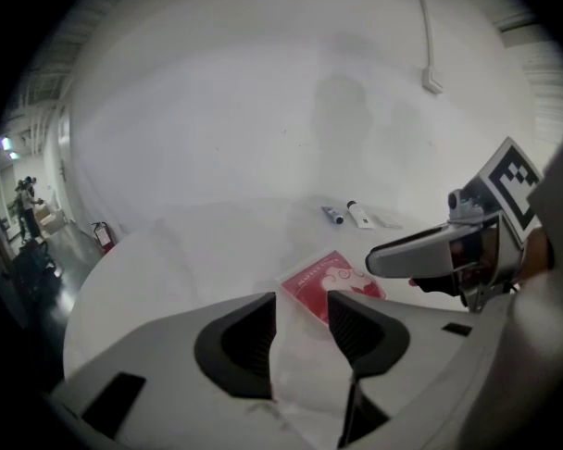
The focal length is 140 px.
### Tell me if the surface at (217, 126) is beyond 1 m from the camera.
no

### What's the distance to the surface at (344, 222) from the camera position? Tell me briefly.
The z-distance from the camera to the surface at (344, 222) is 0.323 m.

### Estimate, in the real 3D scene, the distance from the surface at (217, 126) to the surface at (389, 212). Tell me briefly.
Measured point to point, the surface at (217, 126) and the surface at (389, 212) are 0.694 m apart.

